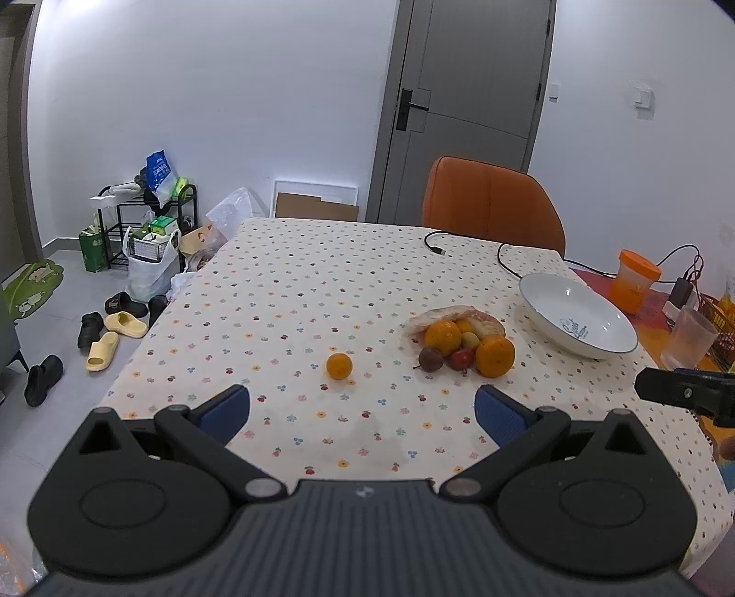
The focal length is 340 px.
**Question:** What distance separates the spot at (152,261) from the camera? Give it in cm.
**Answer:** 147.1

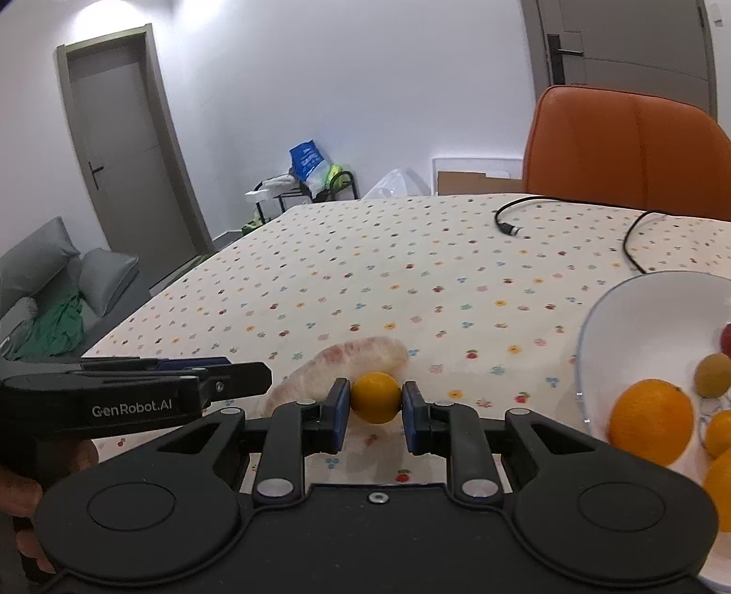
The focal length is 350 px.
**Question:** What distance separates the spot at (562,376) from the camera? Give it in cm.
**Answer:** 16.8

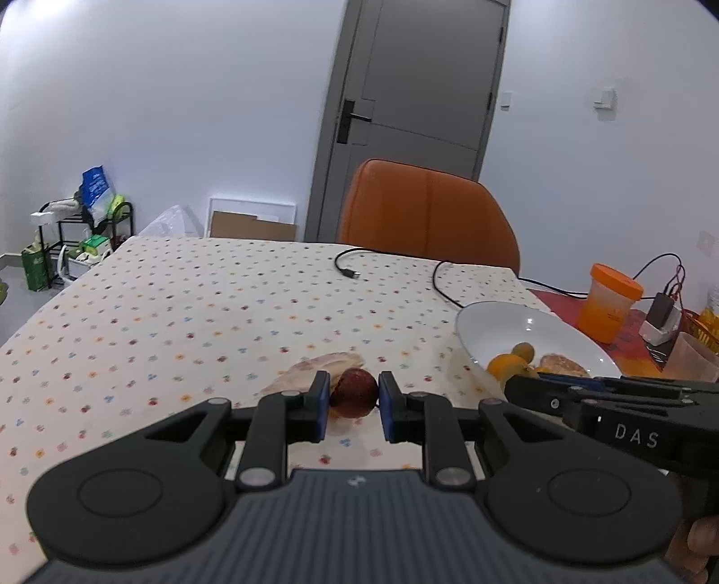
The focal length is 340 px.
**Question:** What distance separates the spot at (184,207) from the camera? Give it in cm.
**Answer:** 155.4

